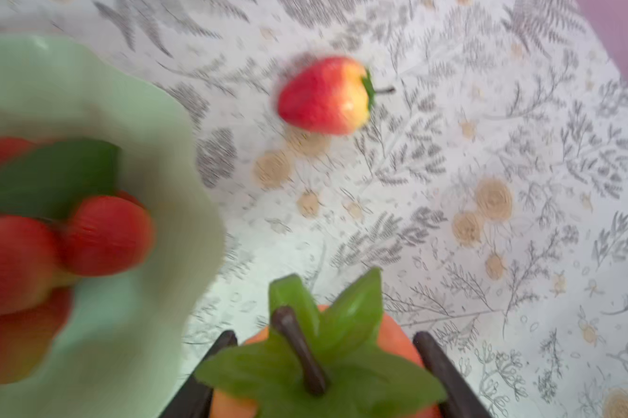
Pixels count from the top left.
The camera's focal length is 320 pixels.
Width across the stalked strawberry at pixel (326, 98), please.
1: 61 mm
2: 36 mm
Answer: 1
What's the range from the camera to the stalked strawberry at pixel (326, 98)?
1: 231 mm
2: 449 mm
3: 874 mm
4: 1700 mm
Answer: 1
So how far away from us is the dark stem at pixel (285, 323) in this picture?
1: 38 mm
2: 67 mm
3: 22 mm
Answer: 2
